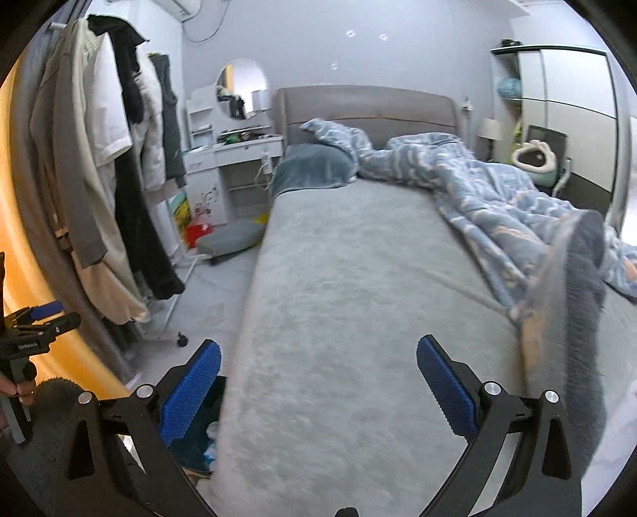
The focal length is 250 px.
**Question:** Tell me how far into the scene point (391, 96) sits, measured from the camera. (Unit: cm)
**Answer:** 153.2cm from the camera.

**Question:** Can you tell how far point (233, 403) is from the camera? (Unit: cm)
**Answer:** Point (233, 403) sits about 26.5cm away.

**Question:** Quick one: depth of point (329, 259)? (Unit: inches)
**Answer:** The camera is 20.5in from point (329, 259).

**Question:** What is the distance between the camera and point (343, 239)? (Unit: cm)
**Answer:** I'd estimate 59.7cm.

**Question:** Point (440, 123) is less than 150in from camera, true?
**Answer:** Yes

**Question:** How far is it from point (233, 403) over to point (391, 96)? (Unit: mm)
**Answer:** It's about 2106mm.

